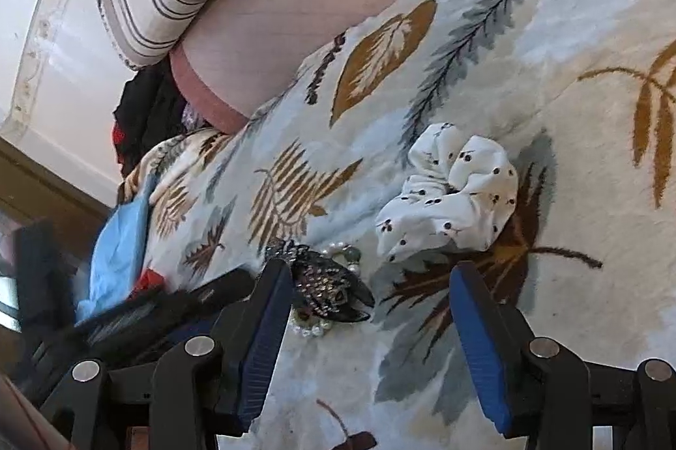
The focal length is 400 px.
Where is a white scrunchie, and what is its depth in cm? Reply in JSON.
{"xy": [461, 199], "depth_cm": 19.5}
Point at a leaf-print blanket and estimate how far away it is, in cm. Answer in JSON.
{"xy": [671, 34], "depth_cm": 17.9}
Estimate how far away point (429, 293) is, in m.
0.228
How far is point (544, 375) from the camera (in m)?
0.067
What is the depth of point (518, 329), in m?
0.085
